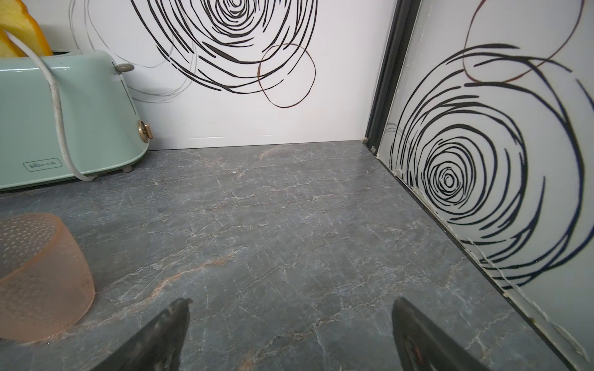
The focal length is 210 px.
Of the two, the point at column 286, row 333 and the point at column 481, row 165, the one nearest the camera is the point at column 286, row 333.
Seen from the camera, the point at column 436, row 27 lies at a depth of thirty-four centimetres.
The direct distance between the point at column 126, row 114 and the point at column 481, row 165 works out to fifty-four centimetres.
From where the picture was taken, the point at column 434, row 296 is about twenty-one centimetres away.
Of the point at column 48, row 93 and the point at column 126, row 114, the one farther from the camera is the point at column 126, row 114.
